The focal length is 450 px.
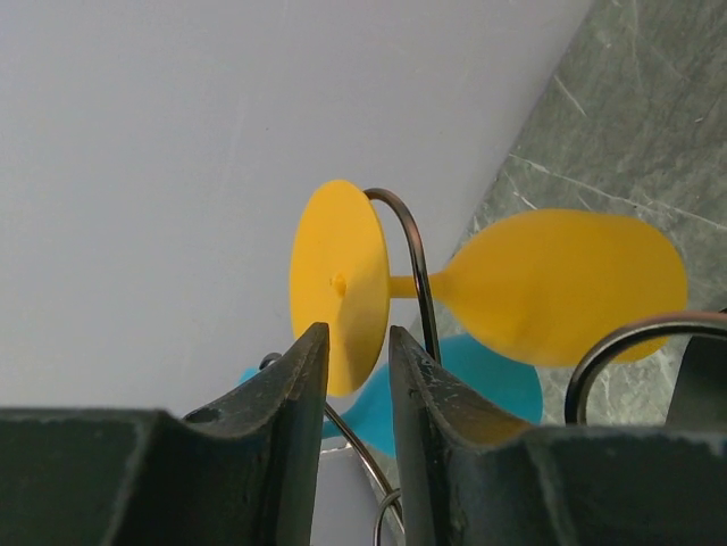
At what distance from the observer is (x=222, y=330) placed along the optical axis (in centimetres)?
51.1

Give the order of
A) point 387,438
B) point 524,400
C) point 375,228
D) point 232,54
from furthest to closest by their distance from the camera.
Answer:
1. point 232,54
2. point 524,400
3. point 387,438
4. point 375,228

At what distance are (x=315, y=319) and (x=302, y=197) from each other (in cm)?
29.3

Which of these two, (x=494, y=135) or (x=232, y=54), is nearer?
(x=232, y=54)

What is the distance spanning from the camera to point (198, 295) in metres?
0.468

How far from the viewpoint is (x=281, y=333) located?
1.819 feet

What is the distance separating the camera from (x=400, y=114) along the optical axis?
0.434 metres

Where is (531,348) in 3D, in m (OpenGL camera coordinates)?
(0.074, -0.032, -0.194)

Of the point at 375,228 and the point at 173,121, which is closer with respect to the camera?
the point at 375,228

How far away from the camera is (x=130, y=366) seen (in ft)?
1.598

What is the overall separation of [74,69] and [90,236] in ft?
0.451

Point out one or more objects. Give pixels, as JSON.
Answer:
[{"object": "yellow plastic wine glass", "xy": [545, 298]}]

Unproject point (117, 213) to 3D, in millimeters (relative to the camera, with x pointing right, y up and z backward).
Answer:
(-211, 54, -381)

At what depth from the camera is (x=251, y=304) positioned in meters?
0.505

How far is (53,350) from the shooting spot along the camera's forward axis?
437 mm

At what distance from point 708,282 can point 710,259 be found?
0.018 meters

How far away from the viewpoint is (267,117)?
15.07 inches

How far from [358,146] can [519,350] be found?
298mm
